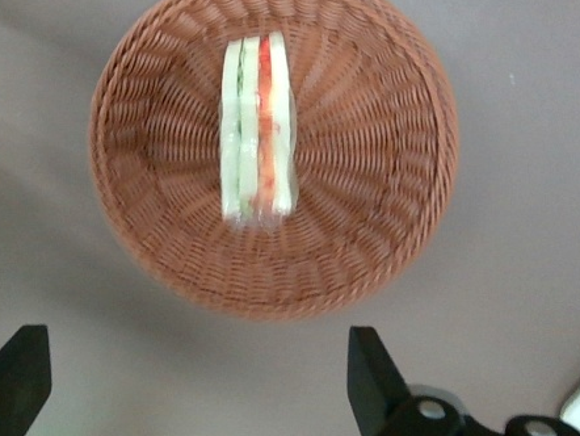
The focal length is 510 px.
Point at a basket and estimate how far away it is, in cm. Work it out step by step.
Location: (396, 177)
Edge pixels: (89, 141), (457, 141)
Apparent span = 457 - 89 = 368 px
True span ≈ 28.9 cm
Depth = focal length × true span / apparent span = 510 × 28.9 / 368 = 40.1 cm
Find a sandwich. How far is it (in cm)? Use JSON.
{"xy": [257, 129], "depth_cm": 35.9}
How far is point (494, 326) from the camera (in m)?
0.498
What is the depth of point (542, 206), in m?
0.457
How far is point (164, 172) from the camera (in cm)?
45.9
